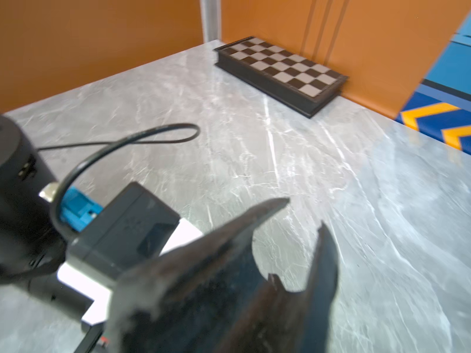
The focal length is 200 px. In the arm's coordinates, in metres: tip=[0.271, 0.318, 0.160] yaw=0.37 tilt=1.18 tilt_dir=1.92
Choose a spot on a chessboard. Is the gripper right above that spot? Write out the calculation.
Chessboard: pixel (303, 83)
Going straight down, the gripper lands at: (238, 323)
Error right in the image ≈ 0.132 m
Error up in the image ≈ 0.402 m
Image right, in the arm's axes = (cos(yaw), sin(yaw)) = (cos(0.37), sin(0.37)) = (0.932, 0.362)
Image up, in the arm's axes = (-sin(yaw), cos(yaw)) = (-0.362, 0.932)
Move = error right * image right + error up * image up = 0.132 * (0.932, 0.362) + 0.402 * (-0.362, 0.932) = (-0.023, 0.422) m
Target = tip + move = (0.271, 0.318) + (-0.023, 0.422) = (0.248, 0.740) m
Length of the move = sqrt((-0.023)^2 + 0.422^2) = 0.423 m
Lined up (within 0.02 m)? 0.423 >= 0.02, so no
